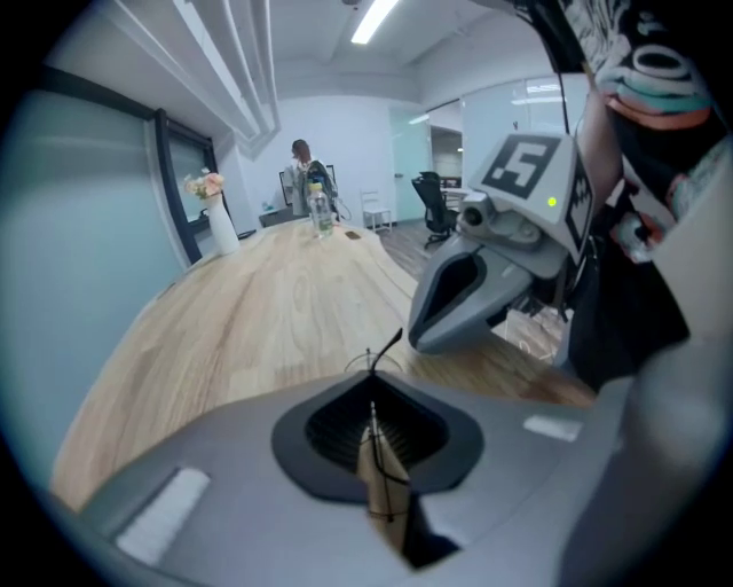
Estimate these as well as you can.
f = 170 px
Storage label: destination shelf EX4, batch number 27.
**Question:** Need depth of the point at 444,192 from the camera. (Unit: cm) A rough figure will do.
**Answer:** 235

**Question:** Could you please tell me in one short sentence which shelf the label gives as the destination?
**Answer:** The destination shelf is EX4.

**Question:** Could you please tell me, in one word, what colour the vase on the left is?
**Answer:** White

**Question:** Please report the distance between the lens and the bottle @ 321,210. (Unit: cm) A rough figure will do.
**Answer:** 53

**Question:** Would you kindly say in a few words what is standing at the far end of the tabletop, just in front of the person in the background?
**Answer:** A clear plastic bottle

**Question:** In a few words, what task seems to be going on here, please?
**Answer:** Handling a thin, dark-framed item with grippers

